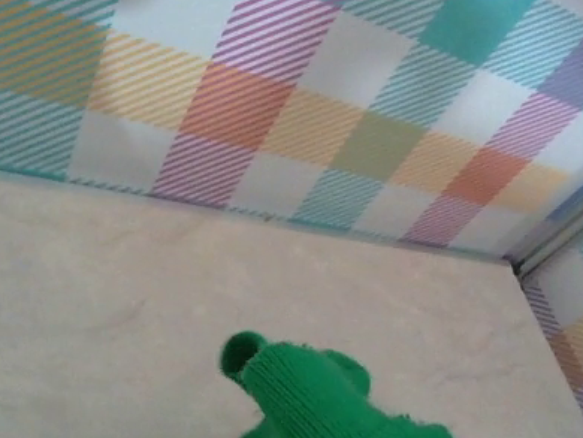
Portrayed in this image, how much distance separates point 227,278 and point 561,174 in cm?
47.7

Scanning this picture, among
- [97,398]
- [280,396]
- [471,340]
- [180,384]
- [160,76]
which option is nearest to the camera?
[280,396]

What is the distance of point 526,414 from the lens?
2.221 ft

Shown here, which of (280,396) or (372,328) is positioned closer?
(280,396)

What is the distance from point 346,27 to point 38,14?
0.831ft

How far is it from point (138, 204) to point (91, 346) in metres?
0.172

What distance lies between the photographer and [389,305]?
68.8 centimetres

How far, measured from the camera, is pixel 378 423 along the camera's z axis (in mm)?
74

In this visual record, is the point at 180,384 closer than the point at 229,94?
Yes

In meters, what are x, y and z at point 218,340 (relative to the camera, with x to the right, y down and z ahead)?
(-0.067, 0.113, 0.545)

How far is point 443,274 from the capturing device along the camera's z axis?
77.9cm

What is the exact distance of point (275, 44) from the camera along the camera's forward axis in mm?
534

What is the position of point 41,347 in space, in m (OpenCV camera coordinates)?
(-0.196, 0.101, 0.464)

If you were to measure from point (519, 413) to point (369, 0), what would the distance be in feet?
1.618

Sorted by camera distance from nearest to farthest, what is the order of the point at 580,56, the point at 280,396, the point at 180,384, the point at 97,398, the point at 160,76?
1. the point at 280,396
2. the point at 97,398
3. the point at 180,384
4. the point at 160,76
5. the point at 580,56

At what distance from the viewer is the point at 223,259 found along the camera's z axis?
0.614 metres

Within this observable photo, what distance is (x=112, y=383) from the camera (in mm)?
472

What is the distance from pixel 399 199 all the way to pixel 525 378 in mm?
279

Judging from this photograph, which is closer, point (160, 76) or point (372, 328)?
point (160, 76)

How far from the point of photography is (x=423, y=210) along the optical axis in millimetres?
771

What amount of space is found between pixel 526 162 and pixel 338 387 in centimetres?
73.0

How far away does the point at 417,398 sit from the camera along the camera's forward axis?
0.614 meters

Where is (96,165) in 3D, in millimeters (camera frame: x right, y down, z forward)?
(-193, -53, 598)
